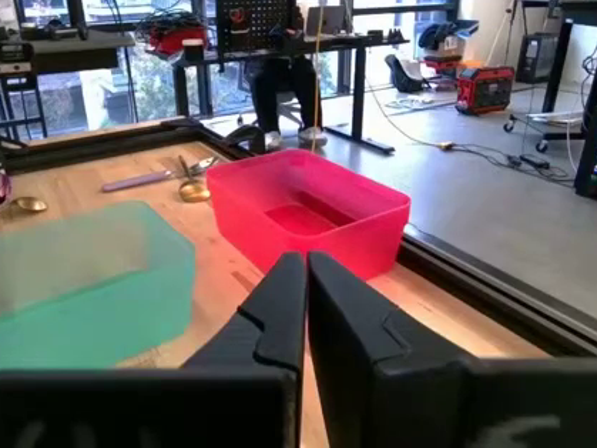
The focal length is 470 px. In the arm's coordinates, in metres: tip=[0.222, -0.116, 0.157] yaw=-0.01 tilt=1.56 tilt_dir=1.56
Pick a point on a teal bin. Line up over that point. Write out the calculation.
Teal bin: at (0, 300)
Spot straight below the gripper: below the image
Offset right in the image ≈ -0.218 m
Offset up in the image ≈ 0.213 m
Image right, in the arm's axes = (cos(yaw), sin(yaw)) = (cos(-0.01), sin(-0.01)) = (1.000, -0.010)
Image up, in the arm's axes = (-sin(yaw), cos(yaw)) = (0.010, 1.000)
Move = offset right · image right + offset up · image up = -0.218 · (1.000, -0.010) + 0.213 · (0.010, 1.000) = (-0.216, 0.215) m
Goal = tip + move = (0.222, -0.116) + (-0.216, 0.215) = (0.006, 0.099) m
Distance to move = √((-0.216)² + 0.215²) = 0.305 m
Lined up before moving (within 0.02 m)? 0.305 ≥ 0.02, so no
